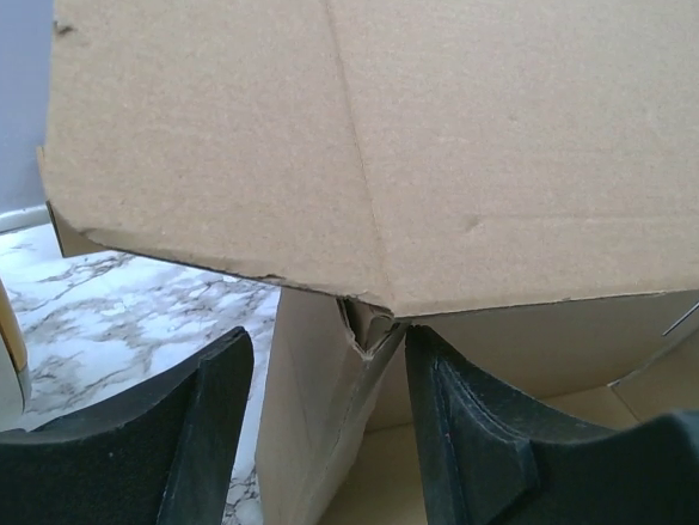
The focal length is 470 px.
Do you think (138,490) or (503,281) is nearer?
(138,490)

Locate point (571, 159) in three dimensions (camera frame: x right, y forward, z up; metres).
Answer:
(0.057, 0.120, 0.026)

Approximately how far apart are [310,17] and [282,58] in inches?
0.61

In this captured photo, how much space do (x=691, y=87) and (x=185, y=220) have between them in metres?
0.154

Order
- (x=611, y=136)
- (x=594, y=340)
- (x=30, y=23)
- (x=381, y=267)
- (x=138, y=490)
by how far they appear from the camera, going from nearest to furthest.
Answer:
1. (x=138, y=490)
2. (x=381, y=267)
3. (x=611, y=136)
4. (x=594, y=340)
5. (x=30, y=23)

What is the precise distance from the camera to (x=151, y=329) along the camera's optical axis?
0.316 m

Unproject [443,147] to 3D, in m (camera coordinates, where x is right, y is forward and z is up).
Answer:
(0.022, 0.110, 0.027)

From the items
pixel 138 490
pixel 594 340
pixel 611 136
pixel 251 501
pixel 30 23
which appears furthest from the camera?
pixel 30 23

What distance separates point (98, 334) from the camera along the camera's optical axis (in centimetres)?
30.5

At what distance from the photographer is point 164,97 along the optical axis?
9.3 cm

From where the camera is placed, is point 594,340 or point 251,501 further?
point 594,340

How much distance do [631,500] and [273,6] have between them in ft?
0.377

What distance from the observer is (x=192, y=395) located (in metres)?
0.093

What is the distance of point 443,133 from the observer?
0.367ft

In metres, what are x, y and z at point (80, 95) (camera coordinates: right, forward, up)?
(-0.050, 0.087, 0.031)

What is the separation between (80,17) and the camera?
0.094m

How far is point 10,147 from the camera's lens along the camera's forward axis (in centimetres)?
38.0

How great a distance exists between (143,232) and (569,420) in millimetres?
78

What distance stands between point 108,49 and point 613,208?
12.0 cm

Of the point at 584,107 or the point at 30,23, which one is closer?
the point at 584,107

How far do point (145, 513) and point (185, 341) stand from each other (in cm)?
25.5

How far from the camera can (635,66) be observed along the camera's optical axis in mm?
141

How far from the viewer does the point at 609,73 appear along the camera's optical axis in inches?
5.37
